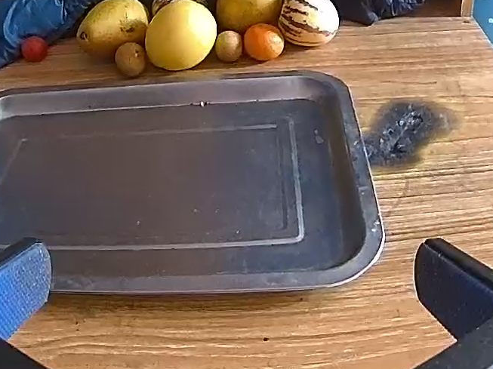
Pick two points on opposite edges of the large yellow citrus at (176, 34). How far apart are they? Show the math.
Real size ≈ 5.7 cm
Edges: (147, 27), (213, 44)
Size in the image = sqrt((213 - 147)^2 + (44 - 27)^2) = 68 px
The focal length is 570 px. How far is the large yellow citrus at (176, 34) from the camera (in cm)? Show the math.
Distance = focal length * real size / size in the image = 570 * 5.7 / 68 = 47.8 cm
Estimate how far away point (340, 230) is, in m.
0.318
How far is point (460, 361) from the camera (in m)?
0.065
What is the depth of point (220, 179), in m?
0.367
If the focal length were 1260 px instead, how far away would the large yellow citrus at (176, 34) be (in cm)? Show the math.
Distance = focal length * real size / size in the image = 1260 * 5.7 / 68 = 105.6 cm
